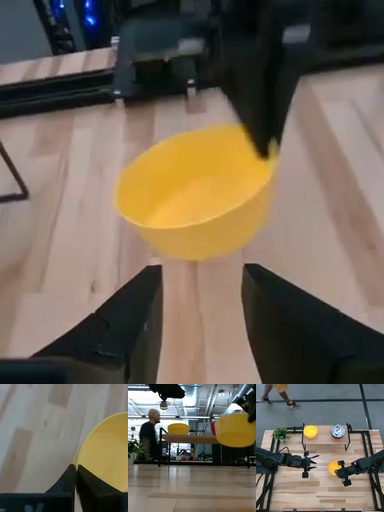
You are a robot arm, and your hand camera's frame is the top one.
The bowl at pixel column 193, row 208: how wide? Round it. Around 11 cm, I'd say.
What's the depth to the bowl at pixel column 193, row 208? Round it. Maybe 31 cm.
